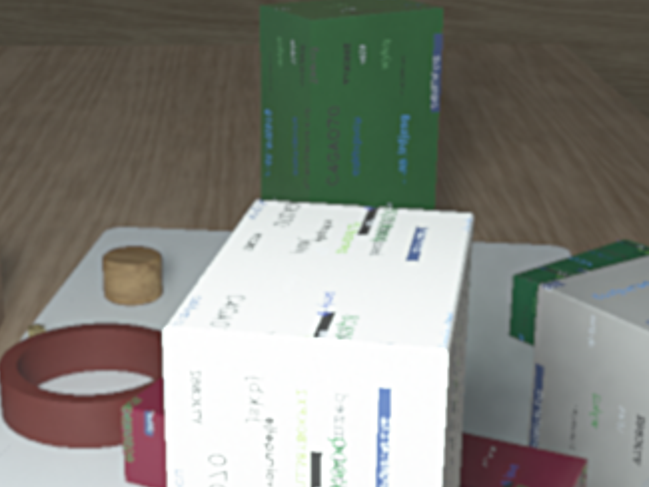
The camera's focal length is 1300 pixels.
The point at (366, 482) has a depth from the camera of 310 millimetres.
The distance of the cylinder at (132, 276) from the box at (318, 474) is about 463 millimetres.
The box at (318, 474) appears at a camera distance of 311 millimetres.
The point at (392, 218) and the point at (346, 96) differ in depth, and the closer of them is the point at (392, 218).
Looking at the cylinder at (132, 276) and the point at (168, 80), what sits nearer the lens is the cylinder at (132, 276).
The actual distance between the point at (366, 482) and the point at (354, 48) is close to 469 millimetres.
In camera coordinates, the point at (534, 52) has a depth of 1495 millimetres.
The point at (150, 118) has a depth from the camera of 1194 millimetres.
